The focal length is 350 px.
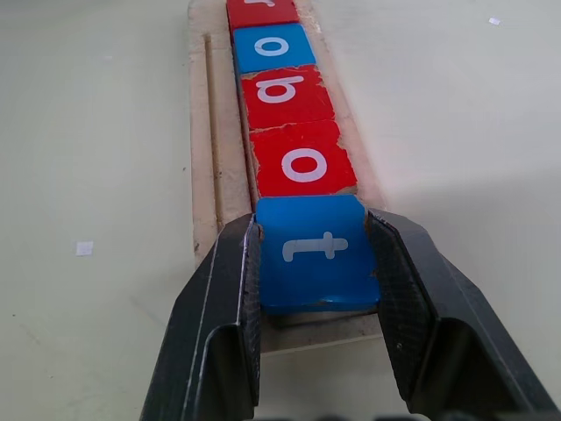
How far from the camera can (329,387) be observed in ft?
0.28

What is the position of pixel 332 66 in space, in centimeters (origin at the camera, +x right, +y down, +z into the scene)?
(2.4, -6.1, 14.5)

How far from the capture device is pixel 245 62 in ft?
0.42

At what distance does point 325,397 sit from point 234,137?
0.282 feet

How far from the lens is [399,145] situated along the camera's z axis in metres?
0.13

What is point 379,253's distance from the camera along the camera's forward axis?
0.279 ft

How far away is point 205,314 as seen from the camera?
61 millimetres

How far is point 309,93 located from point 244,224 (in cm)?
5.7

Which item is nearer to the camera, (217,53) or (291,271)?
(291,271)

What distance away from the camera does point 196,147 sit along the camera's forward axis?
12.0 cm

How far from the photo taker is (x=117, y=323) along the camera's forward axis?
0.09 meters

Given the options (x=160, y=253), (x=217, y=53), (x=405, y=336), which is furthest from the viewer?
(x=217, y=53)

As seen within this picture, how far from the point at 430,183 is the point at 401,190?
11 mm

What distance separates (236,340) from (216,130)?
3.29 inches

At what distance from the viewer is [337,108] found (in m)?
0.13

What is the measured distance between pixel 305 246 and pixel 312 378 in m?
0.03

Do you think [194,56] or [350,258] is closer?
[350,258]

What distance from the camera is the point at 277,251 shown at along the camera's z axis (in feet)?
0.30

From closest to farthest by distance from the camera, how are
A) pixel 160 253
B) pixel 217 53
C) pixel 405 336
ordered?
pixel 405 336 → pixel 160 253 → pixel 217 53

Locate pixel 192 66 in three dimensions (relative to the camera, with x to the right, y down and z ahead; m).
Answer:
(-0.034, -0.059, 0.141)

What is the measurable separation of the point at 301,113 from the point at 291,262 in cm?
5.2

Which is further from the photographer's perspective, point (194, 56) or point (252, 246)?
point (194, 56)

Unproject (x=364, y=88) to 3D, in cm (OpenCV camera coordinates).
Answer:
(3.6, -5.0, 14.1)
